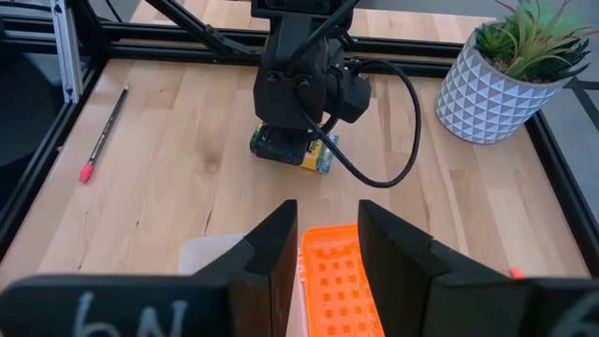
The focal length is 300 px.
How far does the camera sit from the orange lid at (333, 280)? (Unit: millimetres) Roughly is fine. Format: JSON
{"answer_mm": 348}
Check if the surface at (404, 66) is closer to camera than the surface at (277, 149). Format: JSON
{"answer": false}
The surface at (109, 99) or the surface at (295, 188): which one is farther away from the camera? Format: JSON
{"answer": "surface at (109, 99)"}
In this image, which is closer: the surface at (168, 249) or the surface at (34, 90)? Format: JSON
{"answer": "surface at (168, 249)"}
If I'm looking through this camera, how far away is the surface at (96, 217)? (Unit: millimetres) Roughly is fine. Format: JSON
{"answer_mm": 382}
